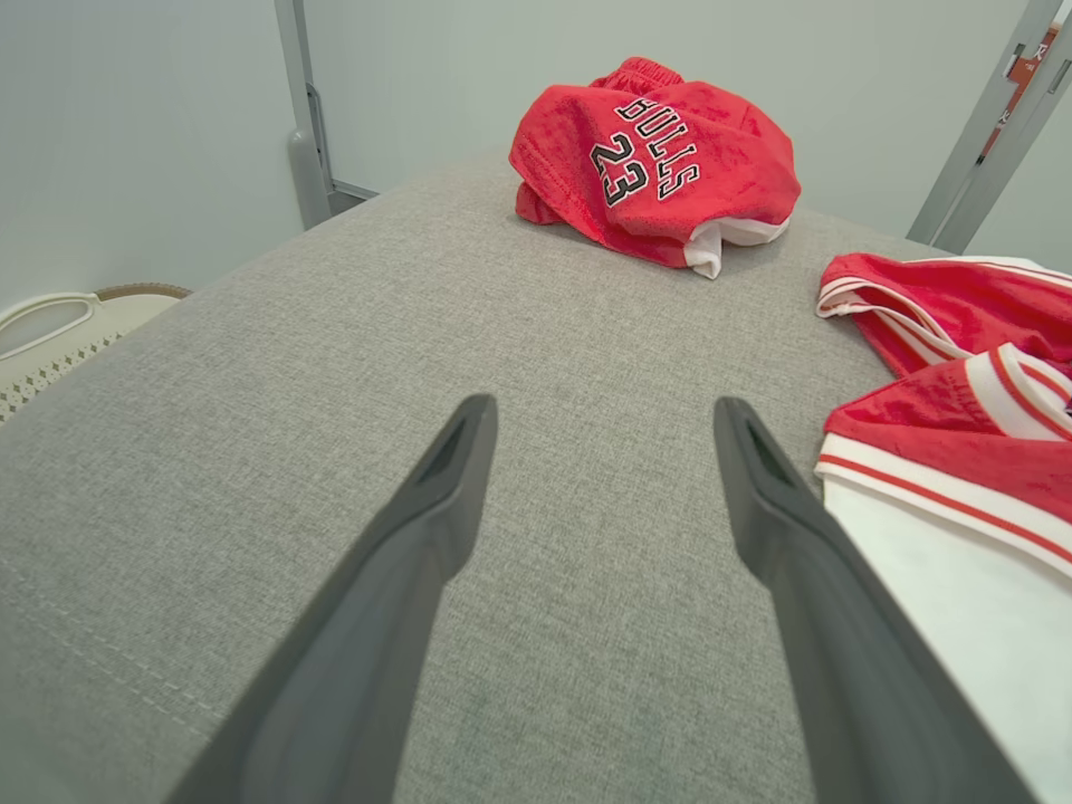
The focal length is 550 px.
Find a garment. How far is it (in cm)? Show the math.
Position in the image: (650, 158)
Edge pixels: (523, 118), (792, 209)
Size in the image = sqrt((792 - 523)^2 + (209 - 118)^2) = 284 px
Real size ≈ 16.9 cm
Distance = focal length * real size / size in the image = 550 * 16.9 / 284 = 32.7 cm
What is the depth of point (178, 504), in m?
0.19
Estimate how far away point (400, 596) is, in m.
0.07
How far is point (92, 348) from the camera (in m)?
0.58
